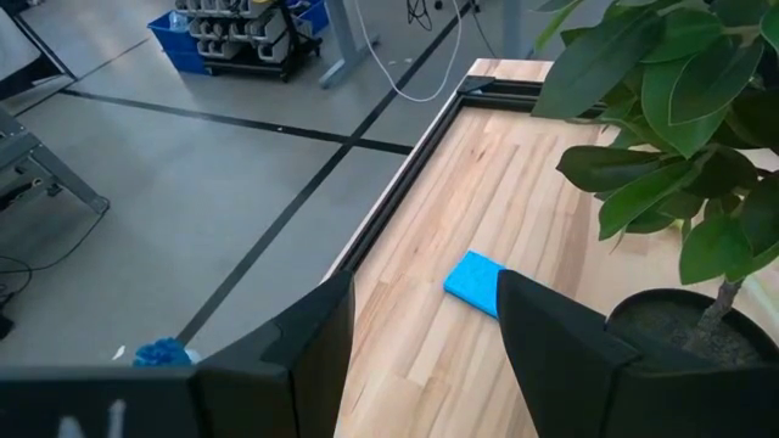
If the gripper visits the blue rectangular sponge and then comes home, is the homeward part of the trip rightward as seen from the wrist camera?
no

If this photo were rotated a quarter turn anticlockwise, which part would the plant pot near (x=655, y=316) end up in, bottom or top?
top

